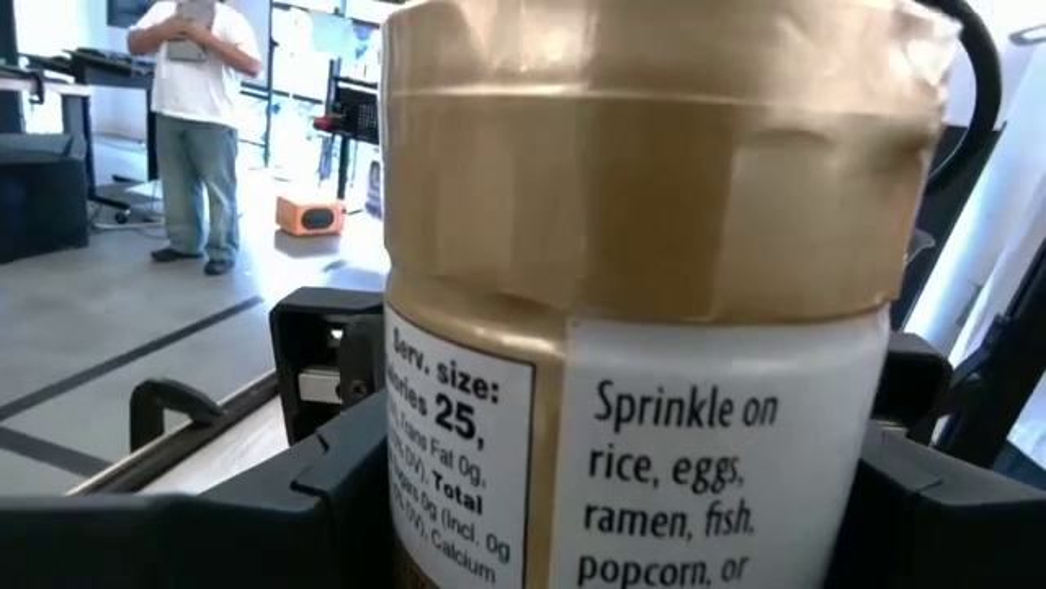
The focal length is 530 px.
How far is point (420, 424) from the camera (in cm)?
6.0
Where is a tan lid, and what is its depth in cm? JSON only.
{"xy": [659, 152], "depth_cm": 4.5}
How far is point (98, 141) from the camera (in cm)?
374.0
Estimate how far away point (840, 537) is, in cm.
6.8
